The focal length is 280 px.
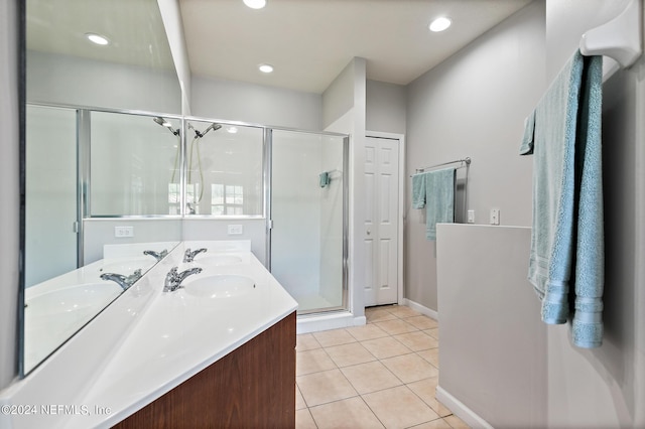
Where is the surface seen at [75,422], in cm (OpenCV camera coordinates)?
(-41, 35, 46)

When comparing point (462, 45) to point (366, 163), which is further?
point (366, 163)

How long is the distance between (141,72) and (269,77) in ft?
7.54

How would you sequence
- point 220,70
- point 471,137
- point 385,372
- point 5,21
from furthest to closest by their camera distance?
point 220,70
point 471,137
point 385,372
point 5,21

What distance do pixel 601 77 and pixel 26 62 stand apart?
1.19 metres

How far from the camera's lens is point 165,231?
160 centimetres

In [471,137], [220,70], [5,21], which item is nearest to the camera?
[5,21]

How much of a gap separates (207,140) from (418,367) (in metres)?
2.84

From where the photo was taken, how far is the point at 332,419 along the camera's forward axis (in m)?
1.54

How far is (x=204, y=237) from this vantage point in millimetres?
2451

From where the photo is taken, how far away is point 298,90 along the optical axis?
3496 mm

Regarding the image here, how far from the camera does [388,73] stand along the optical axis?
123 inches

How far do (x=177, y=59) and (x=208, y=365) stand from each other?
215 cm

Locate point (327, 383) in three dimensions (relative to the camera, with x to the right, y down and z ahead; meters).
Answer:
(0.03, 1.13, 1.87)

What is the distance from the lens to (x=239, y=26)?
91.8 inches

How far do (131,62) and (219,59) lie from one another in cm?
214

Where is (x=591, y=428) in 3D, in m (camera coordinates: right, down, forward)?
(0.76, 0.61, 0.79)

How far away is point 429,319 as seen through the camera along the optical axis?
298cm

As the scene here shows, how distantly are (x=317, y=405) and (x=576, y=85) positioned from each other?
187cm

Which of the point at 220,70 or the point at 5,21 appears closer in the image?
the point at 5,21

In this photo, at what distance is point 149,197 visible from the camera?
1.25m

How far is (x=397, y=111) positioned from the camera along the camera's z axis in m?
3.39
